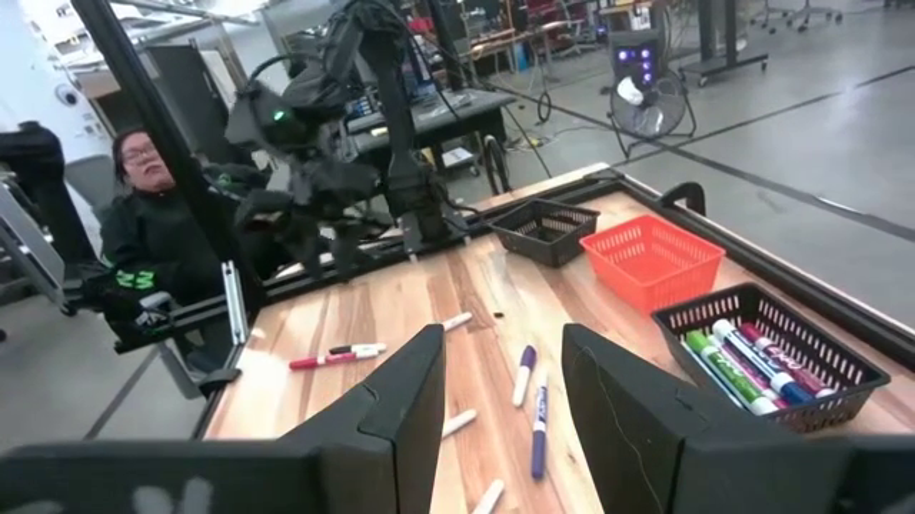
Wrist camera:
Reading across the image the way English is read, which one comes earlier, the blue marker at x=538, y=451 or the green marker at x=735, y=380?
the blue marker

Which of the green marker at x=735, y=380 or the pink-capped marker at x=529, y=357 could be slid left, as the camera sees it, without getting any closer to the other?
the pink-capped marker

